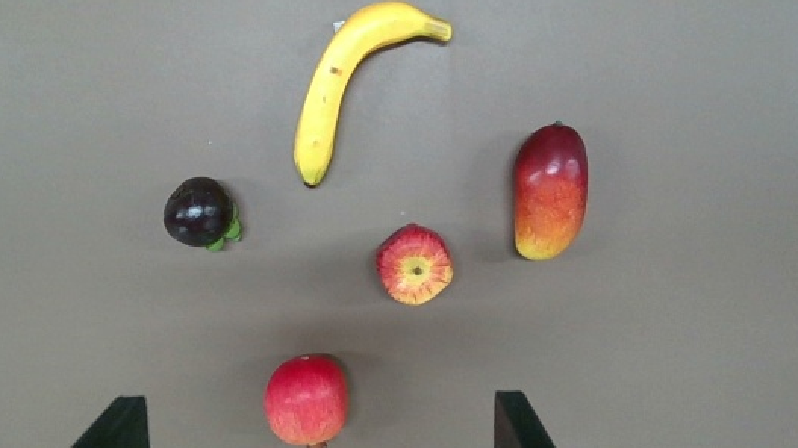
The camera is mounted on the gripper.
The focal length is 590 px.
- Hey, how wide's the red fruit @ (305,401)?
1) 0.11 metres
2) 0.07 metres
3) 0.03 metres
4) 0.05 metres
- 2
